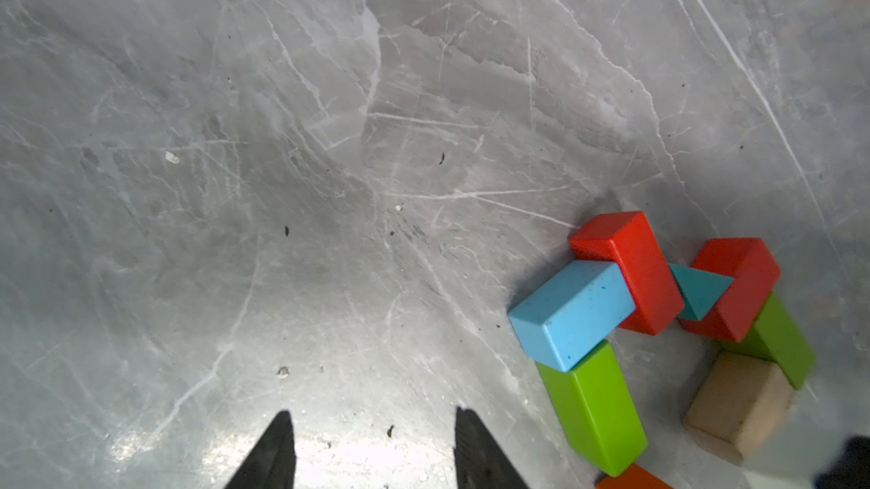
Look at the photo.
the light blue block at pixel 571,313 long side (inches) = 2.5
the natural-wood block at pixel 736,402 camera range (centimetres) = 22.3
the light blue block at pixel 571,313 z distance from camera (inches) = 7.0
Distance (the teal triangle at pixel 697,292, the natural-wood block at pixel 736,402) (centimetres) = 8.2
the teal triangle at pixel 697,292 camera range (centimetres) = 20.4
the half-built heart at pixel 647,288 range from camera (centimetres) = 19.3
